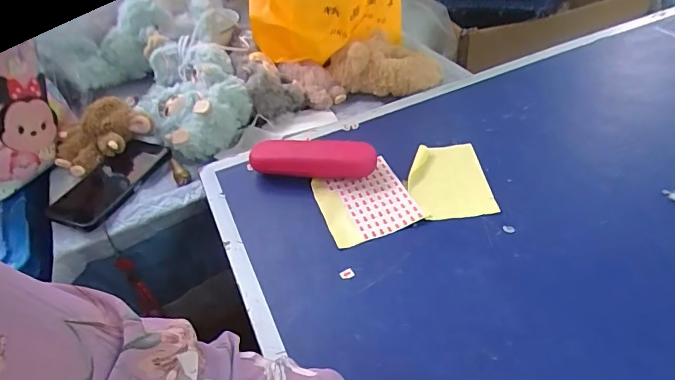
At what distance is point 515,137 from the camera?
1.876 ft

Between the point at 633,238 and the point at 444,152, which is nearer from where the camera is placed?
the point at 633,238

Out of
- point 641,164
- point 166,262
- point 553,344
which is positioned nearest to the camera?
point 553,344

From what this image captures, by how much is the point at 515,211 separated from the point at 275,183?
27.3cm

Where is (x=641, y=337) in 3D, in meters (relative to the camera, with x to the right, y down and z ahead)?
(0.251, 0.122, 0.375)

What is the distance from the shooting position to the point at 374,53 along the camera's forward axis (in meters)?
0.675

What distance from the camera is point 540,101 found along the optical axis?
0.608 metres

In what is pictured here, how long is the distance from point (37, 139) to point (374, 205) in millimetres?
453

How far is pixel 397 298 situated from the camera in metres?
0.418

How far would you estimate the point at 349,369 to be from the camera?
36.8cm

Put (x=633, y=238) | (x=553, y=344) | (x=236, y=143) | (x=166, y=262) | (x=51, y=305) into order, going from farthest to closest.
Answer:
(x=236, y=143), (x=166, y=262), (x=633, y=238), (x=553, y=344), (x=51, y=305)

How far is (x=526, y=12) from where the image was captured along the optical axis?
1.378m

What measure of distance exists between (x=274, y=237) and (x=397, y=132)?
0.721ft

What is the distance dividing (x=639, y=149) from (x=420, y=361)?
38.0cm

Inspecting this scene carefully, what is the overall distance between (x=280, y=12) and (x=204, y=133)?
9.41 inches

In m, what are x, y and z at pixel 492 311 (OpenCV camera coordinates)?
(0.138, 0.108, 0.406)

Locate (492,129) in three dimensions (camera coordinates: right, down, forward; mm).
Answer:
(199, -78, 585)

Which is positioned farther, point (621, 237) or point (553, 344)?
point (621, 237)

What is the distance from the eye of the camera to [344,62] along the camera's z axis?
0.703 meters

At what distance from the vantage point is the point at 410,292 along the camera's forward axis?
1.380ft

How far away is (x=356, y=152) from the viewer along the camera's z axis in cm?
52.4

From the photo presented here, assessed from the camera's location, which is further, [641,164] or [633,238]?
[641,164]

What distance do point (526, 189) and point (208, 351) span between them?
1.231 ft
